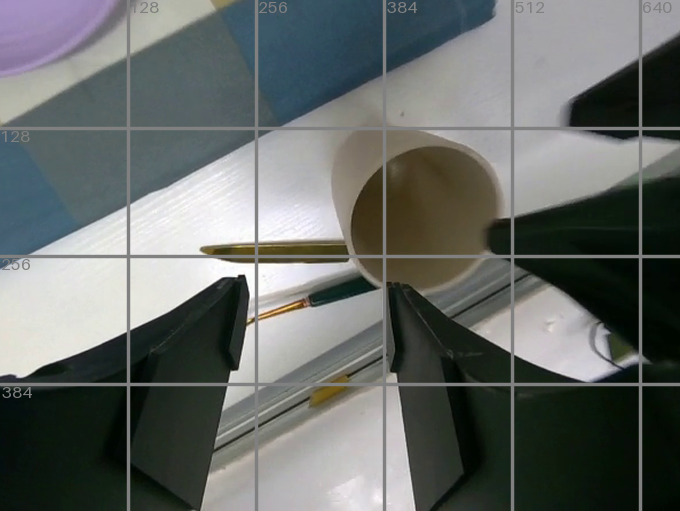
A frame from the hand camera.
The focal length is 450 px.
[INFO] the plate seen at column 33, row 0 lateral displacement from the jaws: left: 151 millimeters
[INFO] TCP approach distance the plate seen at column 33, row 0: 162 millimeters
